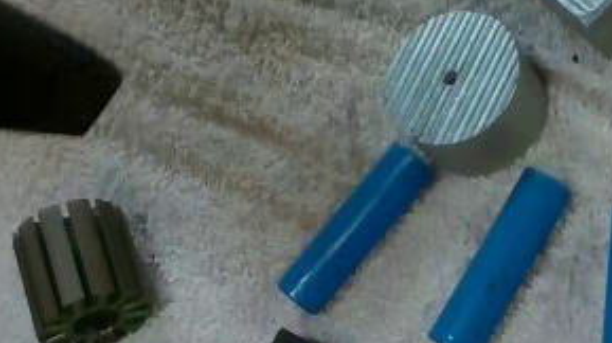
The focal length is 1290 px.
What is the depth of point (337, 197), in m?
0.461
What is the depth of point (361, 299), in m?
0.442
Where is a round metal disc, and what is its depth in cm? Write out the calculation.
Pixel: (464, 94)
Endpoints: (421, 28), (507, 161)
Size in the image = √((507 - 421)² + (161 - 28)²) = 158 px
Physical size ≈ 5.5 cm
Depth = focal length · physical size / size in the image = 1290 · 5.5 / 158 = 44.9 cm
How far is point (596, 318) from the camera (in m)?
0.408
